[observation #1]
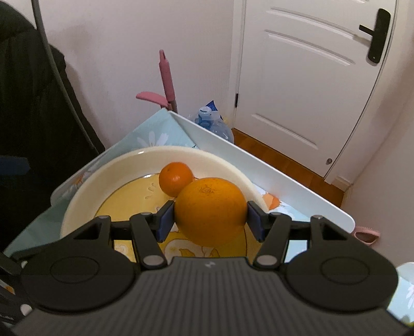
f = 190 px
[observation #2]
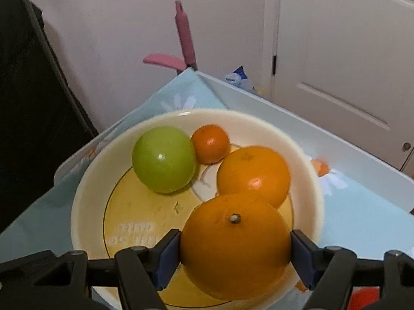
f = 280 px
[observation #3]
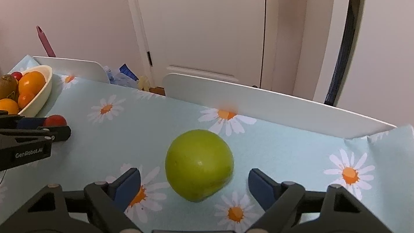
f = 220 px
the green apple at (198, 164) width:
0.052m
